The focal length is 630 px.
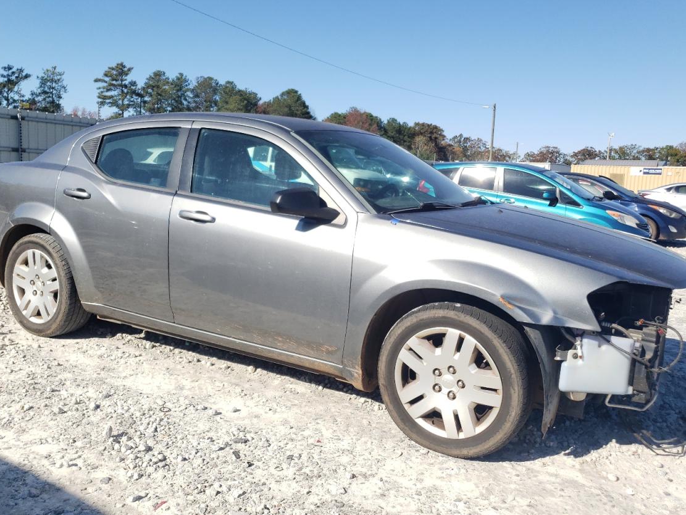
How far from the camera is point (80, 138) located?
15.6 feet

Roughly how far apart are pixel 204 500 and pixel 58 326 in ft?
8.00

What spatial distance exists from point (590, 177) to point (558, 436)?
574 inches

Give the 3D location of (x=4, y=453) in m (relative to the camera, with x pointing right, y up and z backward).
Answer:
(-1.66, -0.96, -3.10)

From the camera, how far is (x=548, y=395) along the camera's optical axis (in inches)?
121

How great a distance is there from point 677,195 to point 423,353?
22322 millimetres

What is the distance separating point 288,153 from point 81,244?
1679mm

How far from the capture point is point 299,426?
355 centimetres

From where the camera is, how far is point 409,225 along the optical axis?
3.42 m

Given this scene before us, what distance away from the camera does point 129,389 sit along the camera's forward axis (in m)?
3.94

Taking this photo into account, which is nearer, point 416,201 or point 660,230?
point 416,201

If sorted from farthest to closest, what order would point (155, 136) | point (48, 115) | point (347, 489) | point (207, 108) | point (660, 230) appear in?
point (207, 108)
point (48, 115)
point (660, 230)
point (155, 136)
point (347, 489)

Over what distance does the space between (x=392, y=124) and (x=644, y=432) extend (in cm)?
5745

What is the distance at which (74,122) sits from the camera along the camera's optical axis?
2107 cm

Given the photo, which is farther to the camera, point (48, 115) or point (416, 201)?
point (48, 115)

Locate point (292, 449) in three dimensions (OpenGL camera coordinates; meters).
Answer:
(-0.26, -1.00, -3.27)

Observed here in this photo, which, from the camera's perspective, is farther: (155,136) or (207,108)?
(207,108)

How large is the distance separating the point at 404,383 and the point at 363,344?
0.31 m

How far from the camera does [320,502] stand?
9.15 feet

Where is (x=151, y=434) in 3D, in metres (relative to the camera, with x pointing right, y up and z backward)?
(-1.02, -0.94, -3.34)

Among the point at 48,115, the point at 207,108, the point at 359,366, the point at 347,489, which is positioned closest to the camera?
the point at 347,489

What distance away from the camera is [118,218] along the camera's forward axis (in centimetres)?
421

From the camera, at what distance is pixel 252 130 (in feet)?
13.2
